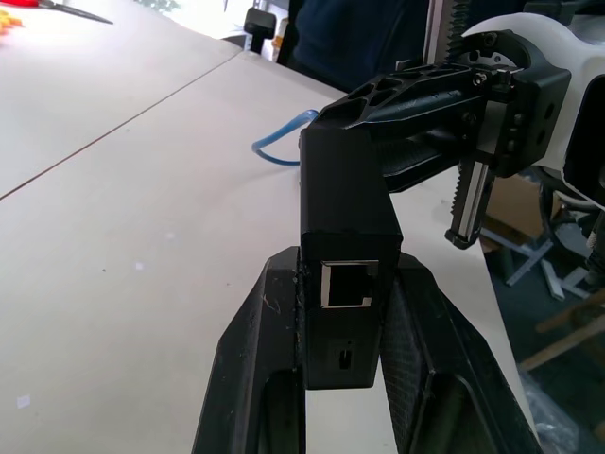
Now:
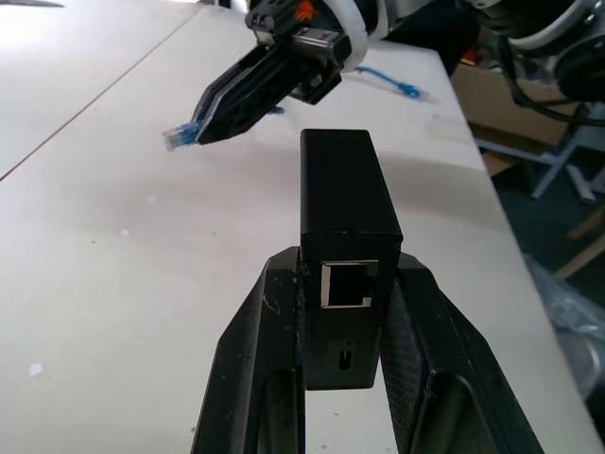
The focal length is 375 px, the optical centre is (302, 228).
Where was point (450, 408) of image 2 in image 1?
on the gripper
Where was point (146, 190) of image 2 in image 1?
[166, 224]
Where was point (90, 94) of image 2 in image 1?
[125, 113]
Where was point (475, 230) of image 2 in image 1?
hidden
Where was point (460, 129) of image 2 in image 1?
hidden
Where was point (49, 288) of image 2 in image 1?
[55, 311]
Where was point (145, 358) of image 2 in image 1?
[143, 409]
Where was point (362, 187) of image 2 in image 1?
on the gripper
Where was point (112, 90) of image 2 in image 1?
[146, 114]
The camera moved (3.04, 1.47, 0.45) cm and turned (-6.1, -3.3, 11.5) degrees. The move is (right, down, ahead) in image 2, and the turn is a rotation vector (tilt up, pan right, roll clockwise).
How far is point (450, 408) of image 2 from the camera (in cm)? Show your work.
Same point in image 1: it moves with the camera, so can't triangulate
Estimated depth ≈ 6.1 cm
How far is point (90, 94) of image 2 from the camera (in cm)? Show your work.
Same point in image 1: (125, 113)
Lens distortion: small
With the camera's turn undone = (125, 113) rotated by (6.1, 3.3, -11.5) degrees = (122, 108)
Shift in x = 122 - 90 = 32 px
Pixels from centre = 122 - 302 = -180 px
Depth = (focal length * move right - pixels from centre * move ahead) / shift = (375 * 3.04 - (-180) * 0.45) / 32 = (1140 - (-81)) / 32 = 1221 / 32 = 38.2 cm
